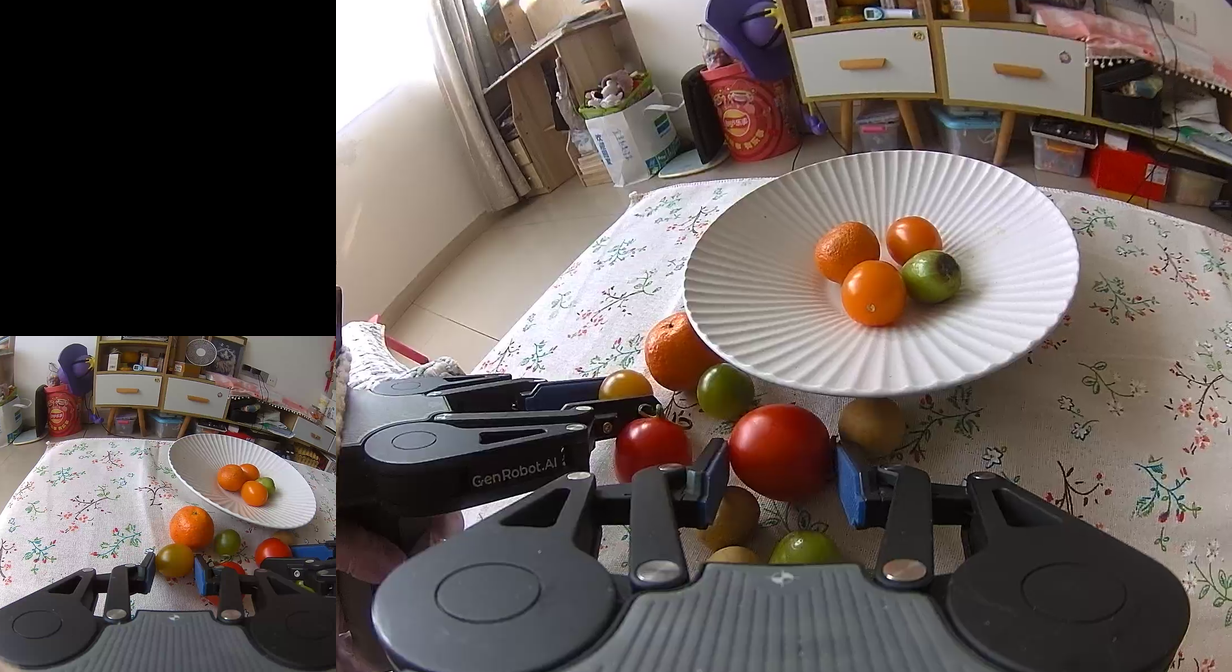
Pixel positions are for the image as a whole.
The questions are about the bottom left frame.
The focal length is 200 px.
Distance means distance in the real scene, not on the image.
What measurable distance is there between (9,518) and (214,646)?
0.243 m

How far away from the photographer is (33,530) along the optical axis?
0.169 meters

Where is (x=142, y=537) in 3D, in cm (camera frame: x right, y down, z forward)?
(-2.5, 3.2, 18.5)

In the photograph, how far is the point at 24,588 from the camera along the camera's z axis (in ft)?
0.401

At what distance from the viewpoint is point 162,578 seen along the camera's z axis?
0.510ft

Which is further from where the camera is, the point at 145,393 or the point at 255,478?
the point at 145,393

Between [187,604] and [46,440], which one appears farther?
[46,440]

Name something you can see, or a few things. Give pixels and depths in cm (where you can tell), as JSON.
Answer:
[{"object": "white paper bag", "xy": [1, 421]}, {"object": "red drum", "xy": [58, 413], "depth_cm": 94.9}, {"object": "round yellow-green tomato", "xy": [175, 560], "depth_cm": 14.8}, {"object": "small fan", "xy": [201, 353], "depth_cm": 86.5}]

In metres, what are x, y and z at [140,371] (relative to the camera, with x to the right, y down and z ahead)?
(-0.148, -0.700, 0.844)

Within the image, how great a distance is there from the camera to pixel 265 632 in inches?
1.64

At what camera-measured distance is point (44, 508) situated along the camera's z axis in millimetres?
194

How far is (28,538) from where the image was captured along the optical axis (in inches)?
6.32

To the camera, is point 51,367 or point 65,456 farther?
point 51,367

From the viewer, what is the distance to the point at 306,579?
10.0 cm

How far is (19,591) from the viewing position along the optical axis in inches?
4.63

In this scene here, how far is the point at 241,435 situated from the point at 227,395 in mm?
291

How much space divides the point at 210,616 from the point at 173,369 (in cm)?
113.5

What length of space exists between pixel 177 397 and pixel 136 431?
0.331 metres
